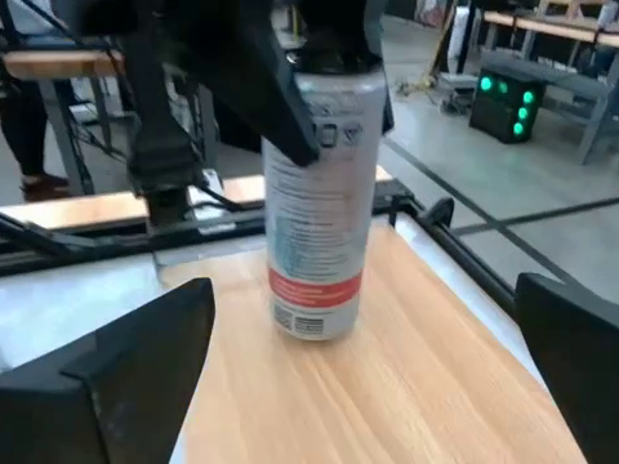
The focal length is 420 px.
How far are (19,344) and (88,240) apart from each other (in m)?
0.16

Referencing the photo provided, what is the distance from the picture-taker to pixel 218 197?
24.10 inches

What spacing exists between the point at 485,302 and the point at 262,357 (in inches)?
14.13

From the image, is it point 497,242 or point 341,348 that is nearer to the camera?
point 341,348

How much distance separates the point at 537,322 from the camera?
0.316ft

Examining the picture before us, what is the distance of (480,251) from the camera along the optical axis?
198.3 centimetres

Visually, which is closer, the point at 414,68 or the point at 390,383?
the point at 390,383

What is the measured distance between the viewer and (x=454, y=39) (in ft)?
13.21

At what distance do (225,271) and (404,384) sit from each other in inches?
6.03

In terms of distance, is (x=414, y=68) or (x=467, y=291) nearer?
(x=467, y=291)

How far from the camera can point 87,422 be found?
0.06m

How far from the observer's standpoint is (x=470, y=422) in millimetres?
221

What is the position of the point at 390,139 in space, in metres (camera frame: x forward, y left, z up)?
(3.152, -0.611, 0.698)

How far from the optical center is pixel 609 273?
1.86 metres

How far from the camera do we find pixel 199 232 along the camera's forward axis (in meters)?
0.58

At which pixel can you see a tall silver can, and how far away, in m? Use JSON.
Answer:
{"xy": [323, 193], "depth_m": 0.202}

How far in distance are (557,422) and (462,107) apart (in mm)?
3840

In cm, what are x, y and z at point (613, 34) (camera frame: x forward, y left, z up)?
(246.5, -184.8, 120.4)
